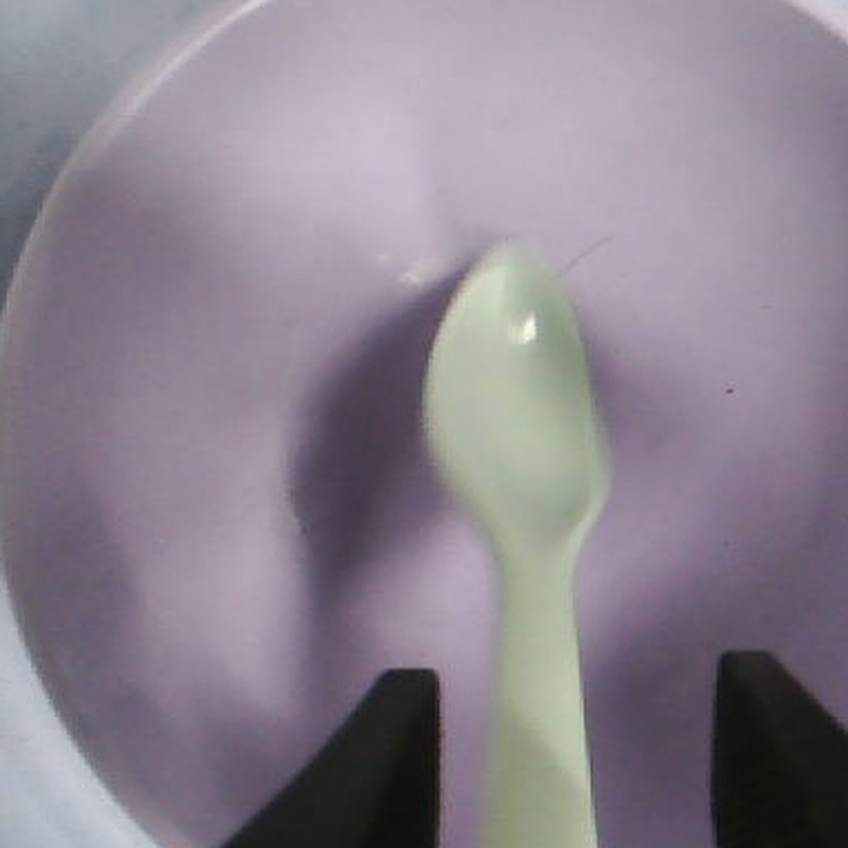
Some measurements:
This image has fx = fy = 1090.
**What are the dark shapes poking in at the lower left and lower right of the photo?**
They are the black fingers of the gripper.

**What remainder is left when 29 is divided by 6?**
The remainder is 5, because 6 times 4 is 24 and 29 minus 24 is 5.

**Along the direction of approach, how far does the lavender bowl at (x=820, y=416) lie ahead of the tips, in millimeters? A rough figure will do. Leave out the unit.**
67

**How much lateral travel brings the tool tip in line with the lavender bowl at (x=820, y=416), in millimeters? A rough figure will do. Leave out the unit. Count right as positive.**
+41

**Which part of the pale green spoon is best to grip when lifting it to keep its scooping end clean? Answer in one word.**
Handle

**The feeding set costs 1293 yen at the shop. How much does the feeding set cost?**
1293 yen

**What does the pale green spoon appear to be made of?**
Smooth, shiny plastic

